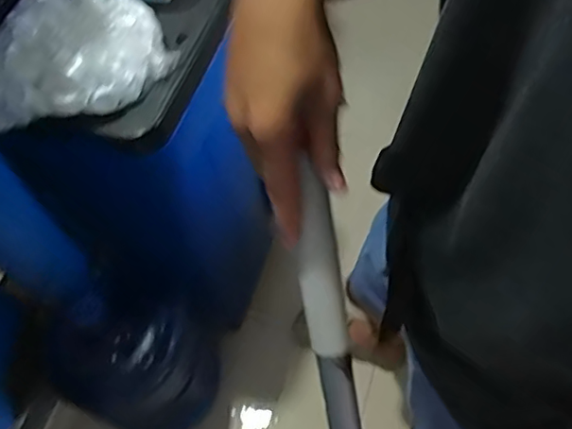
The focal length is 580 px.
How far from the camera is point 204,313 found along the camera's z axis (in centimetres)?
111.8

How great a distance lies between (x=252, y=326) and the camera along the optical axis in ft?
4.87

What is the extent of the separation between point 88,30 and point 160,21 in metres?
0.11

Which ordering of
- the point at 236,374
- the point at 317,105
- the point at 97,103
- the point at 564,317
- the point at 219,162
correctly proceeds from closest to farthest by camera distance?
the point at 564,317
the point at 317,105
the point at 97,103
the point at 219,162
the point at 236,374

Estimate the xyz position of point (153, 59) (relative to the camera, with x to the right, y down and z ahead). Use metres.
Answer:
(-0.165, -0.194, 0.719)

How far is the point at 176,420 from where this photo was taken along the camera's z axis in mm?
1147

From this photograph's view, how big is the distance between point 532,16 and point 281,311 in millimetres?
1336

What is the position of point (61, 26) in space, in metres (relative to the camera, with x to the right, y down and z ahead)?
(-0.274, -0.230, 0.706)

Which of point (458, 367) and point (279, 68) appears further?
point (458, 367)

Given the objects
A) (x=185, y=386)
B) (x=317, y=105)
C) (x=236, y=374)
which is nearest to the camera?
(x=317, y=105)

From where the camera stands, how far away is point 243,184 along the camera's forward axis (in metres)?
1.10

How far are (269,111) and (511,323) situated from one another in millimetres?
188

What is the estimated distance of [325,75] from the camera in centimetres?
32.8

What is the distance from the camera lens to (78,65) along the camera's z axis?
2.176 feet

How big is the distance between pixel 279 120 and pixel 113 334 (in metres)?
0.74

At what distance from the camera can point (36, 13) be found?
2.342 feet

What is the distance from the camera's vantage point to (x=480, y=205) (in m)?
0.34

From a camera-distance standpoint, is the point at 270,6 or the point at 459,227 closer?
the point at 270,6

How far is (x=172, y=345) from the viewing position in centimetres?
102.0

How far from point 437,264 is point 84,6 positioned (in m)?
0.55

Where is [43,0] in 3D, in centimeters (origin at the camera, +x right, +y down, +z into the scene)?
(-31.0, -27.3, 73.4)

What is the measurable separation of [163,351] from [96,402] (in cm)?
13.0

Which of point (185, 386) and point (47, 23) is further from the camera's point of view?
point (185, 386)
